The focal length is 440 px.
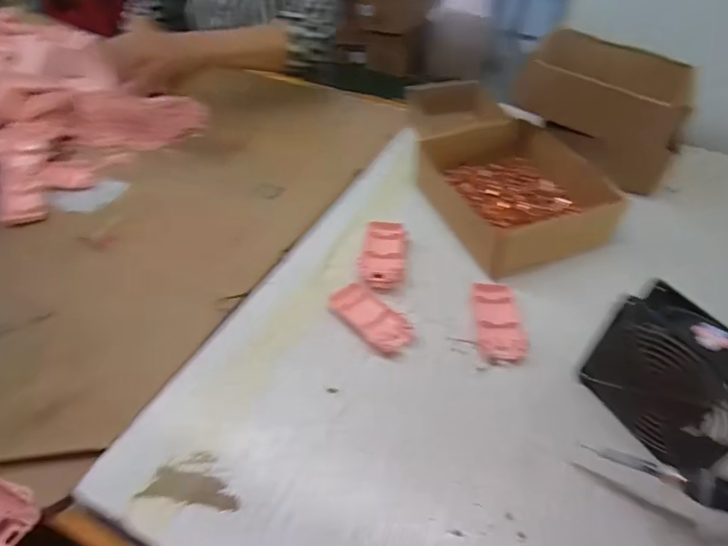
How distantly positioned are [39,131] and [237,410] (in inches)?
22.72

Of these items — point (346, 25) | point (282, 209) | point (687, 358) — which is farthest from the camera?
point (346, 25)

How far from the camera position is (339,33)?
2.300 m

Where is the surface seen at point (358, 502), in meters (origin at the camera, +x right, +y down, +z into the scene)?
(-0.004, 0.180, 0.343)

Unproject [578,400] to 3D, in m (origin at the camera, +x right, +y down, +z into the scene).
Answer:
(0.199, 0.118, 0.399)

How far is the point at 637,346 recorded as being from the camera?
33.7cm

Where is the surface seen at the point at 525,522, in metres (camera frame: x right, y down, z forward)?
(0.124, 0.192, 0.332)

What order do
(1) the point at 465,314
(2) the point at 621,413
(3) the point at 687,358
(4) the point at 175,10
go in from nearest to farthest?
(3) the point at 687,358, (2) the point at 621,413, (1) the point at 465,314, (4) the point at 175,10

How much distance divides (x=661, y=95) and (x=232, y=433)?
696mm

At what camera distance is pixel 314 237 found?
1.811ft

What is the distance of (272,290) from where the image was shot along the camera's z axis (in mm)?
497

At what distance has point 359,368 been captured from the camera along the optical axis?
1.390 ft

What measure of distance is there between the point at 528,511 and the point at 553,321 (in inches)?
9.78

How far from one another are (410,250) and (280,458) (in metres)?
0.277

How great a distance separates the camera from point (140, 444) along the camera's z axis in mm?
378

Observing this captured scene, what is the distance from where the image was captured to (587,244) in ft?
1.647

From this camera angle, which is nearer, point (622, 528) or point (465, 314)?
point (622, 528)

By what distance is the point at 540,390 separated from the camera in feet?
1.347

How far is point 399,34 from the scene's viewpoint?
229.3 cm

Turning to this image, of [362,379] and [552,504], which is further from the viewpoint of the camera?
[362,379]

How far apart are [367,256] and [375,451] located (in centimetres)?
21.3

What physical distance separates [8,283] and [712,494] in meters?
0.709

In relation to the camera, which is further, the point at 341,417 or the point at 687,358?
the point at 341,417
